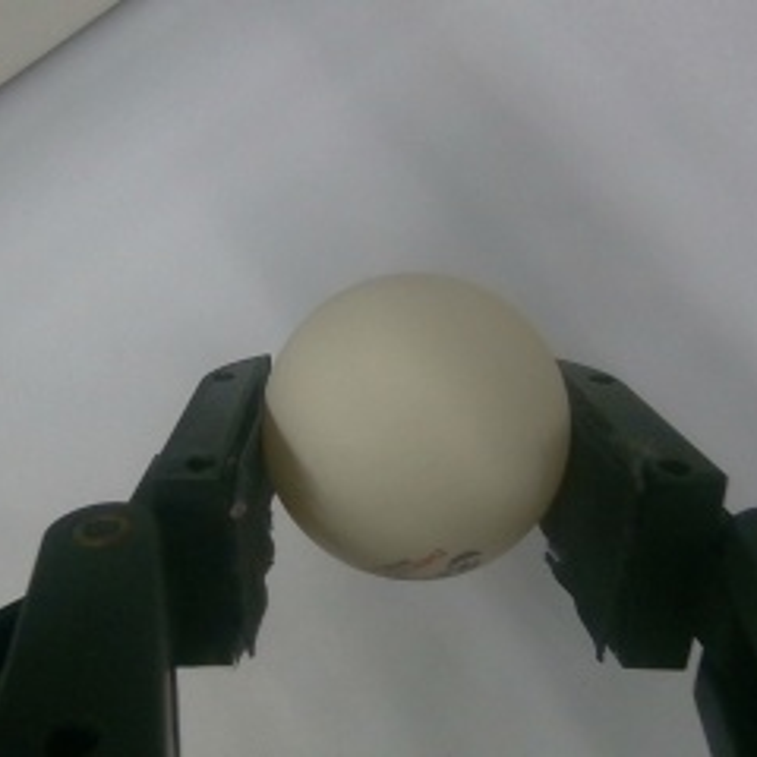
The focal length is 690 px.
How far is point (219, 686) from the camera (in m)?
0.190
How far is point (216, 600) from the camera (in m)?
0.075
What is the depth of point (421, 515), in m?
0.080
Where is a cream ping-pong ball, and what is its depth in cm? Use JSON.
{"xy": [417, 427], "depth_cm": 7.8}
